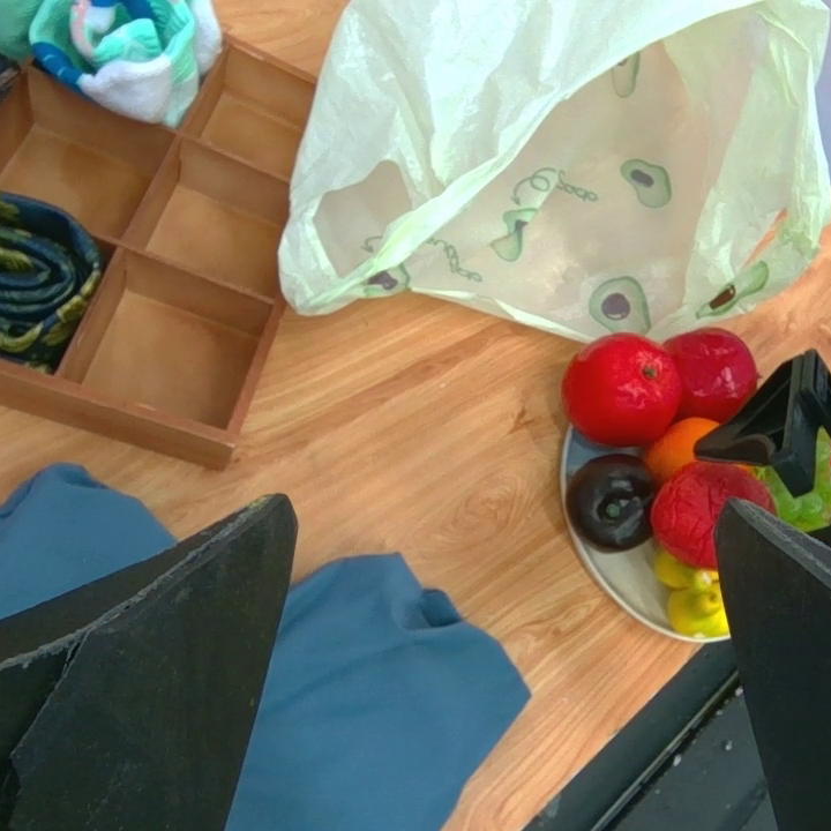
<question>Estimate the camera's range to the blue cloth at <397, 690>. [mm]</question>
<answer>381</answer>
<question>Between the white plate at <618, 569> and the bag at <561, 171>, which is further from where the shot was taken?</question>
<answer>bag</answer>
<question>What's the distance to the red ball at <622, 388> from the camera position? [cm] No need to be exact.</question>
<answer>48</answer>
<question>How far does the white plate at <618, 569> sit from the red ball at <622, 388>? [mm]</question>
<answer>125</answer>
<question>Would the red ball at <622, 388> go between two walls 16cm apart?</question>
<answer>yep</answer>
